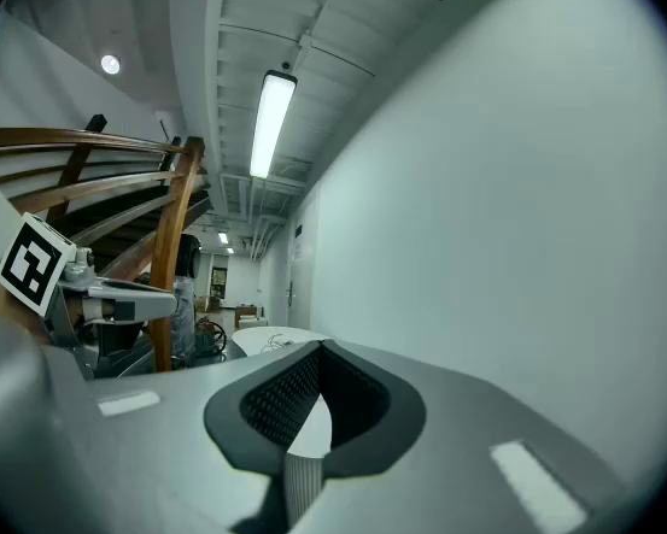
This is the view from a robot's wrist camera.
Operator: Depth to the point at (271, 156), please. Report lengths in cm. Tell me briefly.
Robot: Measured from the camera, the point at (271, 156) is 136.9 cm away.
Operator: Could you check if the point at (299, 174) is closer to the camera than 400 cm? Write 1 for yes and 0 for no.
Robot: 1
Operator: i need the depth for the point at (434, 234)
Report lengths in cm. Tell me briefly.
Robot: Seen from the camera, the point at (434, 234) lies at a depth of 58.0 cm.
